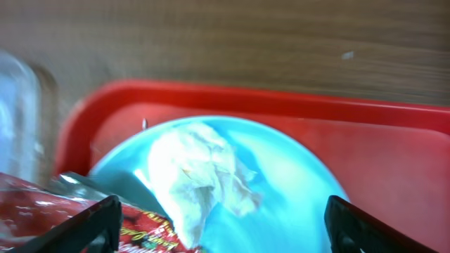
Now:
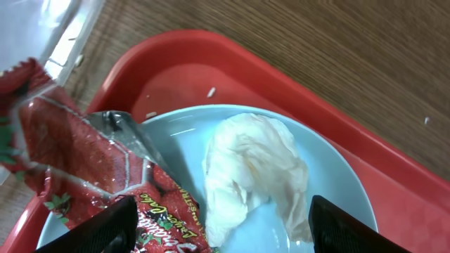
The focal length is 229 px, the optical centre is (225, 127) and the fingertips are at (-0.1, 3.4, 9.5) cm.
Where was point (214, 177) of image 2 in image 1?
[161, 191]
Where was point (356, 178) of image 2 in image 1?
[290, 141]
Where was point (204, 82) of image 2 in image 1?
[135, 117]
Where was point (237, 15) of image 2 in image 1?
[140, 56]
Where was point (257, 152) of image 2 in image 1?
[182, 157]
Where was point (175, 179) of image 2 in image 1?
[135, 205]
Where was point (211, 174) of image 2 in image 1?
[158, 189]
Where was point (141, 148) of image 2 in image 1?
[95, 193]
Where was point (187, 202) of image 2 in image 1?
[155, 220]
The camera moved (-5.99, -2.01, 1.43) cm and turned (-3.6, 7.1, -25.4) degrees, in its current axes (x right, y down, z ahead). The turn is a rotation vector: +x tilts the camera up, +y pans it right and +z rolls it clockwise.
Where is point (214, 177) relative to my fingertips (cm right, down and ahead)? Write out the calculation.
In image 1: (161, 191)
Lens distortion: small
With the camera's turn undone = (161, 191) rotated by (3.6, -7.1, 25.4) degrees = (112, 138)
Parallax in x = 112 - 214 = -102 px
Pixels from centre = 112 - 225 = -113 px
Depth = (focal length * move right - pixels from centre * move ahead) / parallax = (229 * (-5.99) - (-113) * 1.43) / (-102) = (-1371.71 - (-161.59)) / (-102) = -1210.12 / (-102) = 11.9 cm
Right of the camera = (x - centre x) * depth / focal length = (214 - 225) * 11.9 / 229 = -0.6 cm
Down from the camera = (y - centre y) * depth / focal length = (177 - 127) * 11.9 / 229 = 2.6 cm
From the fingertips = (right, down, depth) - fingertips = (-0.6, 2.6, 11.9) - (-0.1, 3.4, 9.5) = (-0.5, -0.8, 2.4) cm
Between the fingers? no
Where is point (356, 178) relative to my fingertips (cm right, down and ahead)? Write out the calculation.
In image 1: (290, 141)
Lens distortion: small
With the camera's turn undone = (290, 141) rotated by (3.6, -7.1, 25.4) degrees = (252, 147)
Parallax in x = 252 - 356 = -104 px
Pixels from centre = 252 - 225 = 27 px
Depth = (focal length * move right - pixels from centre * move ahead) / parallax = (229 * (-5.99) - 27 * 1.43) / (-104) = (-1371.71 - 38.61) / (-104) = -1410.32 / (-104) = 13.6 cm
Right of the camera = (x - centre x) * depth / focal length = (356 - 225) * 13.6 / 229 = 7.8 cm
Down from the camera = (y - centre y) * depth / focal length = (178 - 127) * 13.6 / 229 = 3.0 cm
From the fingertips = (right, down, depth) - fingertips = (7.8, 3.0, 13.6) - (-0.1, 3.4, 9.5) = (7.9, -0.4, 4.1) cm
Between the fingers? no
